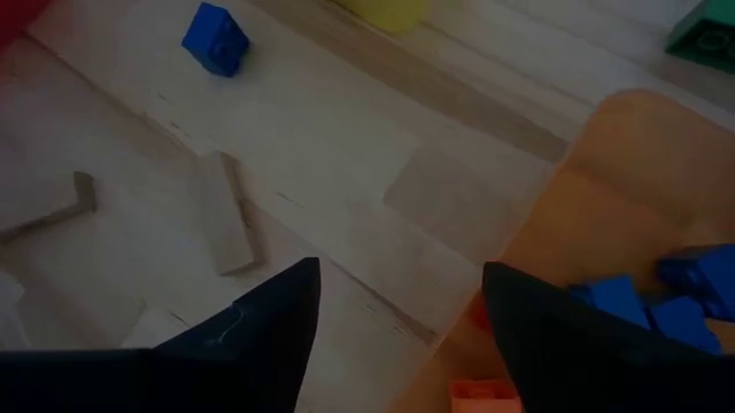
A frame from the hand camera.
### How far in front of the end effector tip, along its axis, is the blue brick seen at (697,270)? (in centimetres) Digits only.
5.7

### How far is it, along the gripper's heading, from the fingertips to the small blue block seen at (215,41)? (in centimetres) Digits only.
15.6

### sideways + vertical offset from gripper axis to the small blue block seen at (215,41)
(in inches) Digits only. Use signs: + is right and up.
-4.2, 2.8

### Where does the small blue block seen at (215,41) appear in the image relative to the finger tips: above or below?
Above

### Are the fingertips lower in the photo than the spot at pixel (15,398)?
No

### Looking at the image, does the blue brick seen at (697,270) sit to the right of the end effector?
Yes

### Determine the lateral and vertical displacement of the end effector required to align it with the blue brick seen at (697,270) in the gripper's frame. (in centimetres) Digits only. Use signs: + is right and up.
14.3, -3.3

